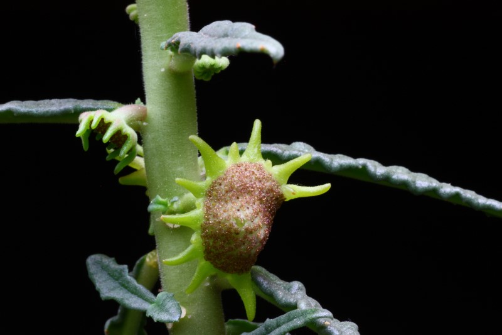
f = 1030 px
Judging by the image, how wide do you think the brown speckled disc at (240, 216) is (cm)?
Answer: 1.0 cm
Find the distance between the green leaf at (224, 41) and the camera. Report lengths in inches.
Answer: 5.0 in
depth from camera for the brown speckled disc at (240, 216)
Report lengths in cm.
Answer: 14.4 cm
